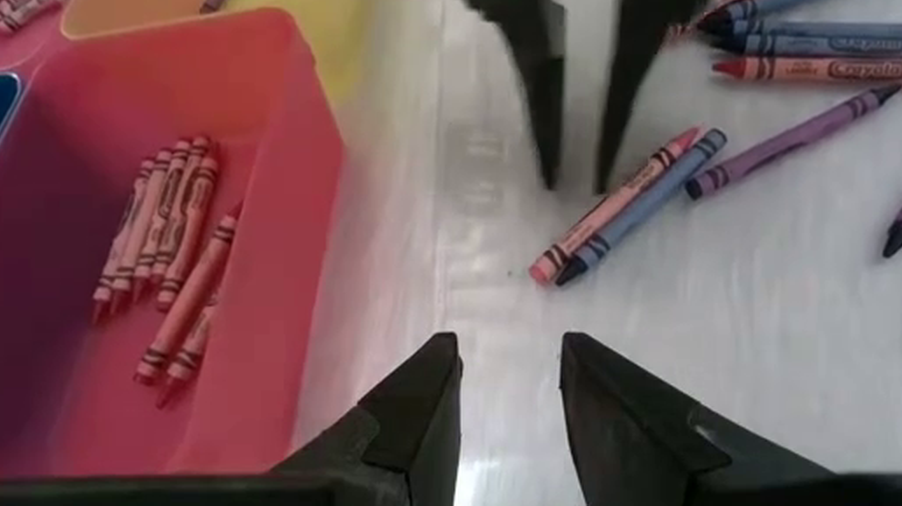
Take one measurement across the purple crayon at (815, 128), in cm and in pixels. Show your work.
True size ≈ 9.6 cm
Endpoints: (688, 192), (898, 87)
Apparent size = √((898 − 688)² + (192 − 87)²) = 235 px
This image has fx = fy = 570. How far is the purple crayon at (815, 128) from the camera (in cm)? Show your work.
Distance = focal length × true size ÷ apparent size = 570 × 9.6 ÷ 235 = 23.3 cm
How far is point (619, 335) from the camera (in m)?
0.21
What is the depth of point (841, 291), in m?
0.20
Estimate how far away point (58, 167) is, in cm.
25.3
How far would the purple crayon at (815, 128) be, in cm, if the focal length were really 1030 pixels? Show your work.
Distance = focal length × true size ÷ apparent size = 1030 × 9.6 ÷ 235 = 42.1 cm
